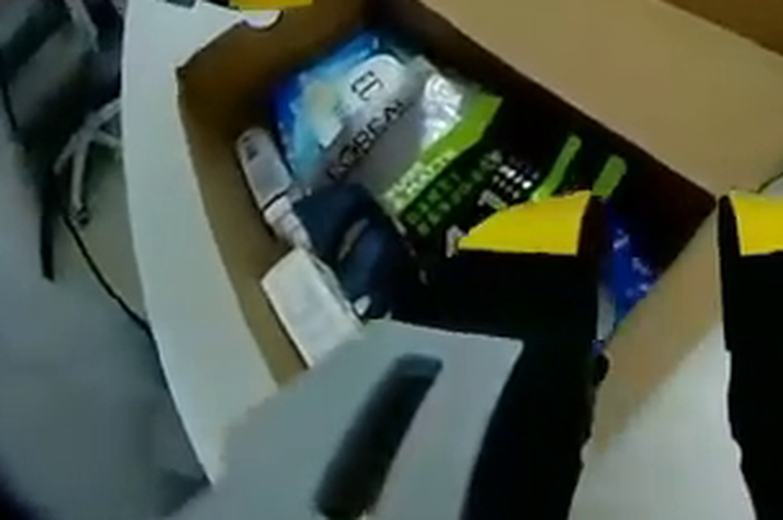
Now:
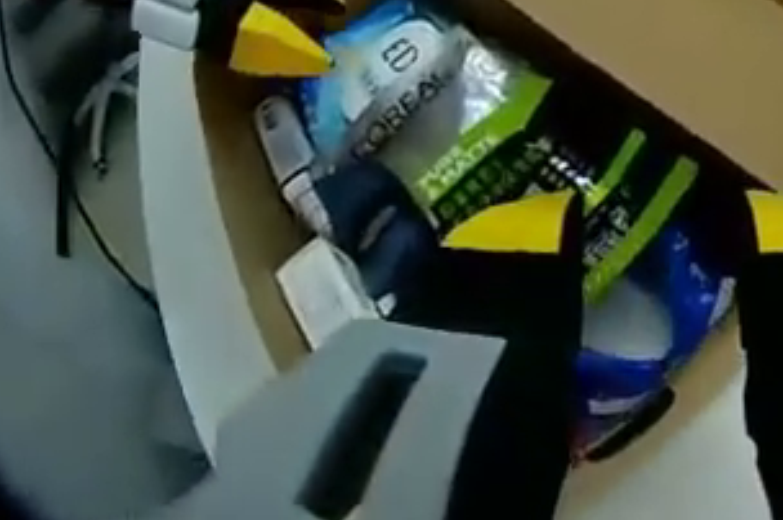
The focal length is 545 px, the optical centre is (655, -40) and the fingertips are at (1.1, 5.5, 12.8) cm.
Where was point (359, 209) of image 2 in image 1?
[335, 224]
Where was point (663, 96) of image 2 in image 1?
[599, 108]
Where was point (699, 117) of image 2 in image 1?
[631, 124]
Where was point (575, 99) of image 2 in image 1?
[521, 113]
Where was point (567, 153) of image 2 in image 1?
[515, 162]
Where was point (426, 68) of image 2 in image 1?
[390, 96]
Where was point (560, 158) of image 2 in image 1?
[509, 167]
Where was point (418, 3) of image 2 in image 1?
[382, 39]
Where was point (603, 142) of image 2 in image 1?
[545, 150]
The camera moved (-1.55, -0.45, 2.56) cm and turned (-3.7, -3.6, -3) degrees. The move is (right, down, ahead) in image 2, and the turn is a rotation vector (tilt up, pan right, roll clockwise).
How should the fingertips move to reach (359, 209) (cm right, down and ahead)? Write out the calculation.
Same point in image 1: (335, 224)
Lens distortion: too large to triangulate
Depth: about 18.7 cm
Right of the camera: about -12.5 cm
Down from the camera: about 10.5 cm
Offset = (right, down, depth) - fingertips = (-12.5, 10.5, 18.7) - (1.1, 5.5, 12.8) = (-13.6, 5.0, 5.9) cm
Is that point where the fingertips would close? no
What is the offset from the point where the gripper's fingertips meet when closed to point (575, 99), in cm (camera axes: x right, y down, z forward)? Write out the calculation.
Same point in image 1: (521, 113)
Lens distortion: too large to triangulate
Depth: about 20.6 cm
Right of the camera: about -3.1 cm
Down from the camera: about 5.4 cm
Offset = (right, down, depth) - fingertips = (-3.1, 5.4, 20.6) - (1.1, 5.5, 12.8) = (-4.2, -0.1, 7.8) cm
Is that point where the fingertips would close? no
